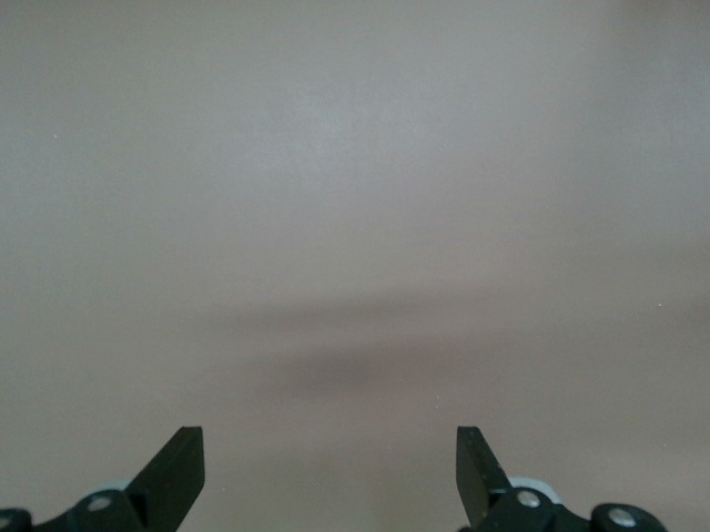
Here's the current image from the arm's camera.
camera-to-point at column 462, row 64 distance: 54.0 centimeters
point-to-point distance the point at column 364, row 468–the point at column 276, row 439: 13.6 centimeters
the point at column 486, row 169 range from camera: 56.4 centimeters
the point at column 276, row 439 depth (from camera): 62.2 centimeters
